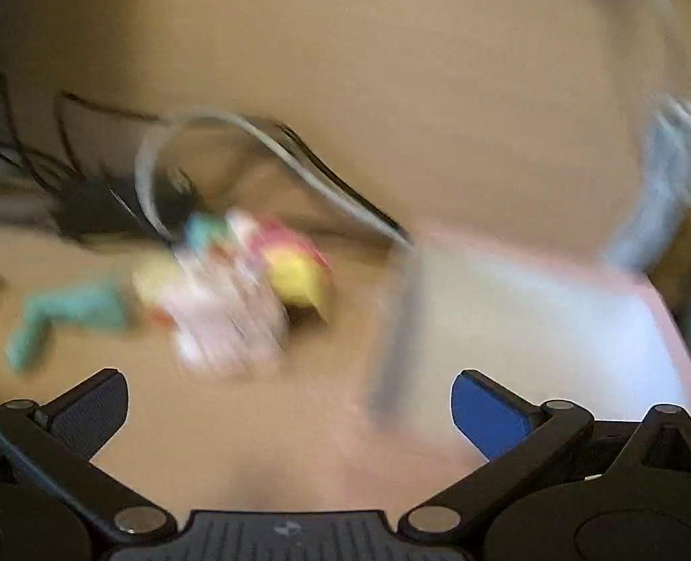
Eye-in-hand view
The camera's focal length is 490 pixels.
- pixel <43, 57> depth (from camera): 37.1 centimeters
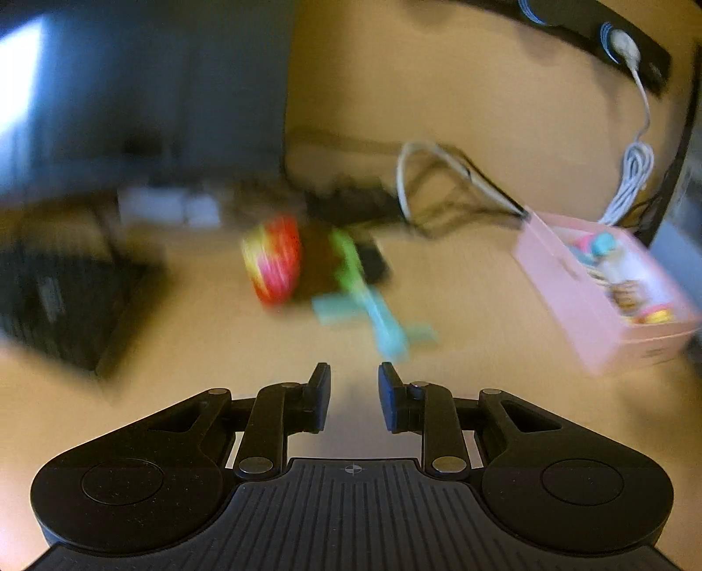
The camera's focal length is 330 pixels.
- pixel <142, 267> depth (from camera): 24.5 centimeters
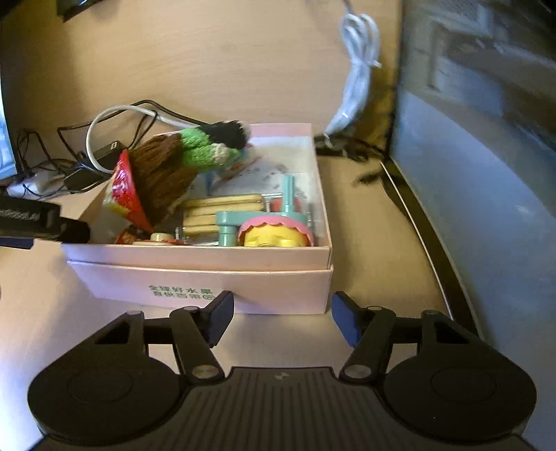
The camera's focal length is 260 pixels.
- pixel <408, 159> depth (from camera): 23.4 centimeters
